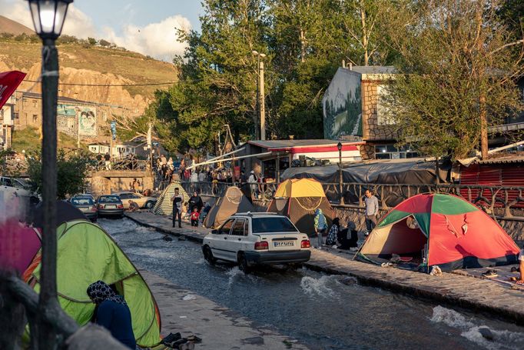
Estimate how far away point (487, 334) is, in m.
9.188
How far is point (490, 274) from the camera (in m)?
13.789
